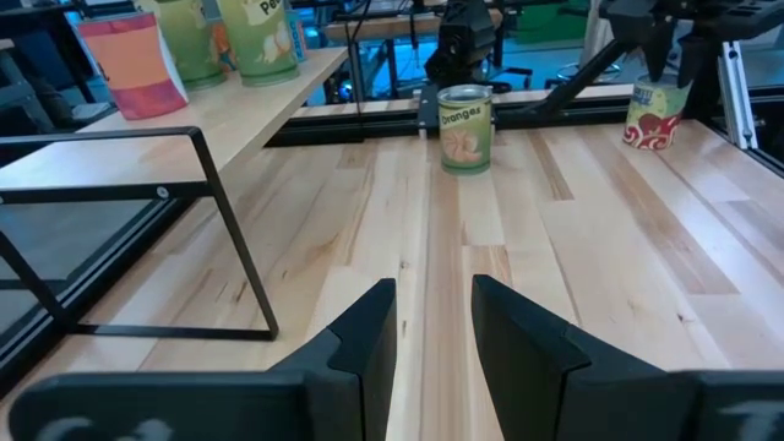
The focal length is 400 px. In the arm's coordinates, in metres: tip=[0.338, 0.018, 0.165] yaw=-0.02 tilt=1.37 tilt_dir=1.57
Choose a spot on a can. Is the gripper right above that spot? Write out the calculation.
Can: pixel (463, 99)
Spot straight below the gripper: below the picture
Error right in the picture ~ 0.064 m
Error up in the picture ~ 0.408 m
Picture right, in the arm's axes = (cos(yaw), sin(yaw)) = (cos(-0.02), sin(-0.02)) = (1.000, -0.020)
Picture up, in the arm's axes = (-sin(yaw), cos(yaw)) = (0.020, 1.000)
Move = error right * picture right + error up * picture up = 0.064 * (1.000, -0.020) + 0.408 * (0.020, 1.000) = (0.072, 0.407) m
Goal = tip + move = (0.338, 0.018) + (0.072, 0.407) = (0.410, 0.425) m
Distance to move = sqrt(0.072**2 + 0.407**2) = 0.413 m
Lined up (within 0.02 m)? 0.413 >= 0.02, so no
